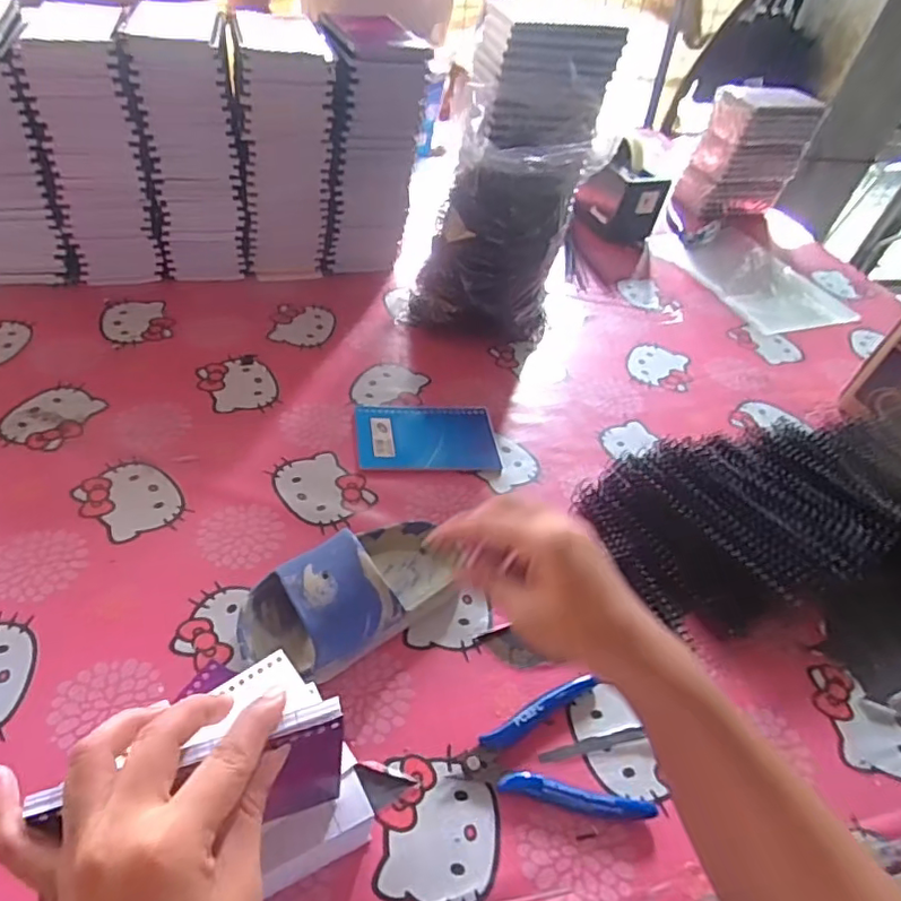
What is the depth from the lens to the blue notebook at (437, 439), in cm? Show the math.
Edge pixels: (356, 438), (495, 440)
Real size across the view ≈ 13.2 cm
Size in the image = sqrt((495 - 356)^2 + (440 - 438)^2) = 139 px
Focal length ≈ 630 px
Distance from the camera = focal length * real size / size in the image = 630 * 13.2 / 139 = 59.8 cm
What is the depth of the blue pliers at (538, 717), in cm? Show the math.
Edge pixels: (454, 760), (589, 693)
Real size across the view ≈ 9.3 cm
Size in the image = sqrt((589 - 454)^2 + (760 - 693)^2) = 151 px
Distance from the camera = focal length * real size / size in the image = 630 * 9.3 / 151 = 38.8 cm
